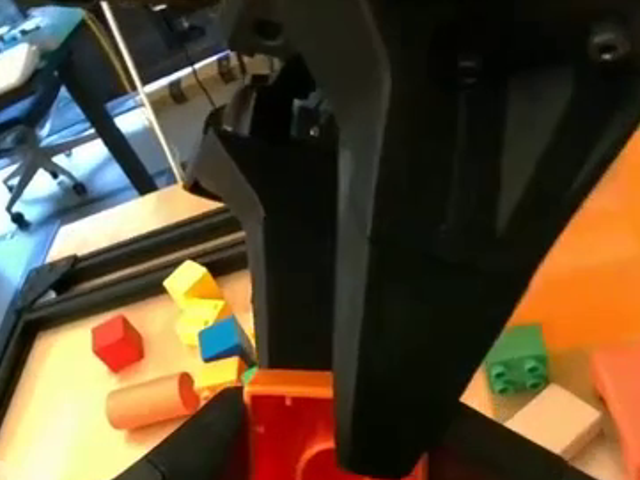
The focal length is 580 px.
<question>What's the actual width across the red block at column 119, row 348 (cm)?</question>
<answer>3.6</answer>
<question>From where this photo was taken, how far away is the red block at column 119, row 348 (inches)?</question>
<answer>18.0</answer>
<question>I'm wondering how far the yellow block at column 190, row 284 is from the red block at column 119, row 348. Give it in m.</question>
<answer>0.076</answer>
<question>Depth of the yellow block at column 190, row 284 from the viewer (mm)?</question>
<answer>461</answer>
